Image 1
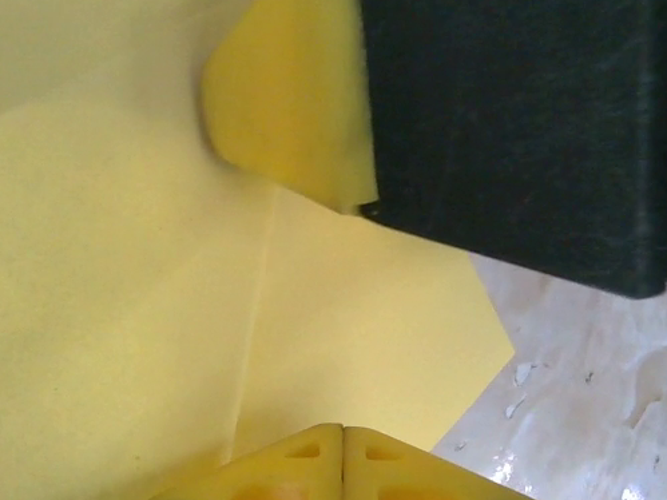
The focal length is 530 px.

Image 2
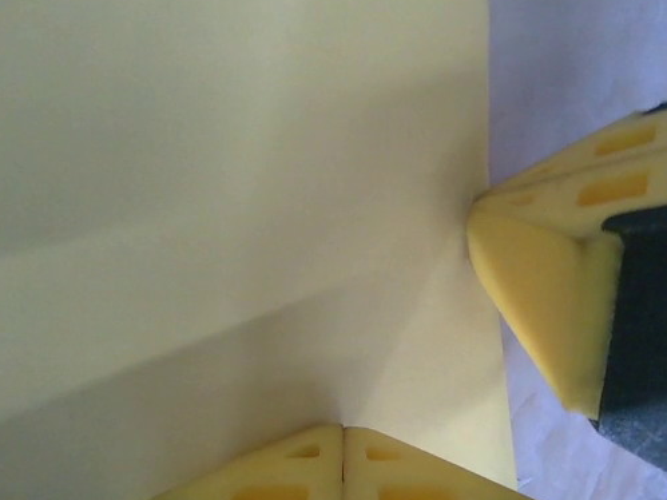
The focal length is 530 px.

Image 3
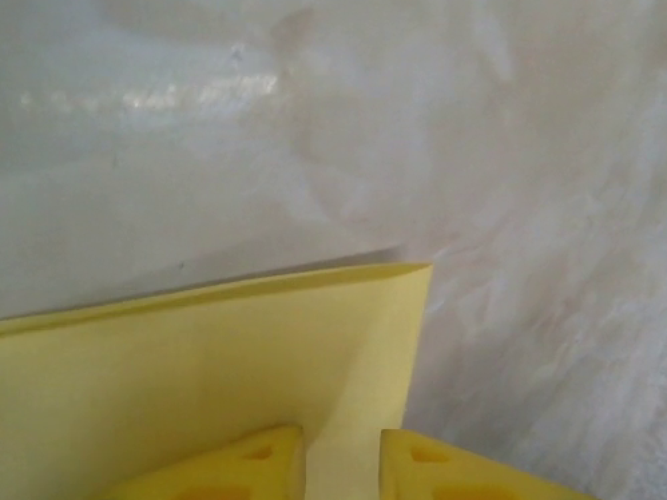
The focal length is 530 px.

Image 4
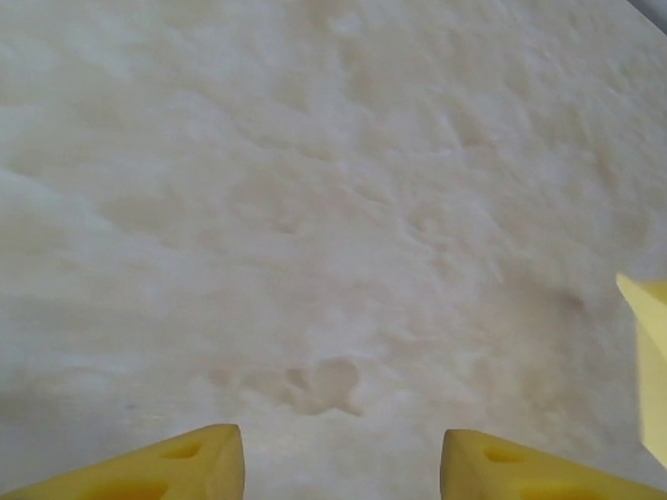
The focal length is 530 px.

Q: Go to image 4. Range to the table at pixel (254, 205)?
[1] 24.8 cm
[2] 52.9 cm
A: 1
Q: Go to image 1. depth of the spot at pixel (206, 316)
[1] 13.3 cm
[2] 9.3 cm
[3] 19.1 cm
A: 2
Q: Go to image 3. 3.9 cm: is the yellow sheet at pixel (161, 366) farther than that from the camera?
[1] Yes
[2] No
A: 1
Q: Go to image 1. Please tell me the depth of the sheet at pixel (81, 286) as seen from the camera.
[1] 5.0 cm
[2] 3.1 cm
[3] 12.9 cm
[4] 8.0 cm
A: 4
